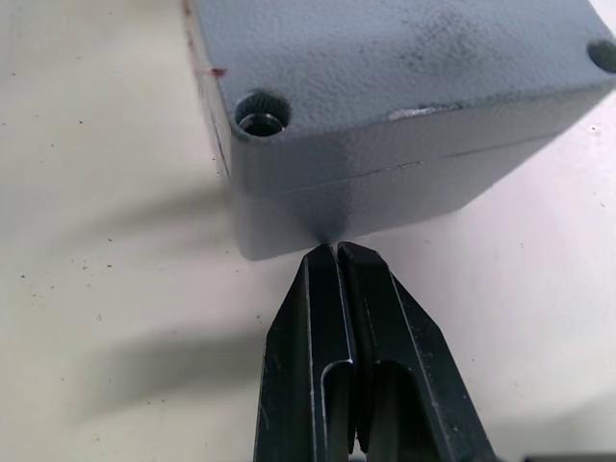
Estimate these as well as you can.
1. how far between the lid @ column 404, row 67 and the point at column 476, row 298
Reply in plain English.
The actual distance between the lid @ column 404, row 67 and the point at column 476, row 298 is close to 0.073m.
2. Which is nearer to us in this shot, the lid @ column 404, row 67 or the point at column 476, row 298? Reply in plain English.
In the comparison between the lid @ column 404, row 67 and the point at column 476, row 298, the closer to the camera is the lid @ column 404, row 67.
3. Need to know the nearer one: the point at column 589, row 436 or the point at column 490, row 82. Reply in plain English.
The nearer to the camera, of the point at column 589, row 436 and the point at column 490, row 82, is the point at column 490, row 82.
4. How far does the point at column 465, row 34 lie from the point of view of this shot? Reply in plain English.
The point at column 465, row 34 is at a depth of 0.061m.
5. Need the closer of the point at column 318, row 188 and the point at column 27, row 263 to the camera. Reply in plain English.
Weighing the point at column 318, row 188 against the point at column 27, row 263 for camera distance, the nearer is the point at column 318, row 188.
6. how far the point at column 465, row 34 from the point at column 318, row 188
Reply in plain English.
The Euclidean distance from the point at column 465, row 34 to the point at column 318, row 188 measures 0.035m.
